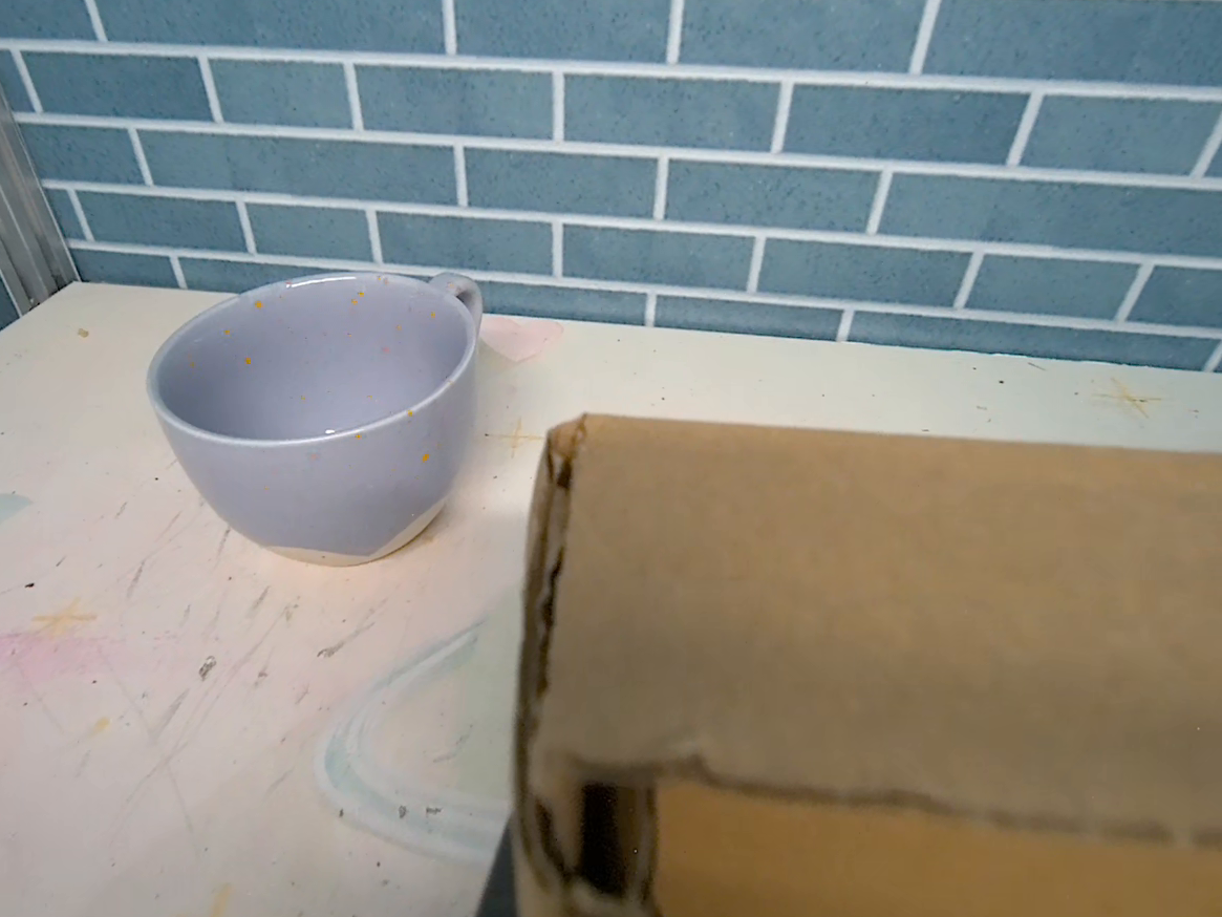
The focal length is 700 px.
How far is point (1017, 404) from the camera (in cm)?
37.9
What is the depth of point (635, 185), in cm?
43.4
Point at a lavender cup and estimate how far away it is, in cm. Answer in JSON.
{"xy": [309, 389], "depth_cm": 33.4}
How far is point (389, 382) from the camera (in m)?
0.34
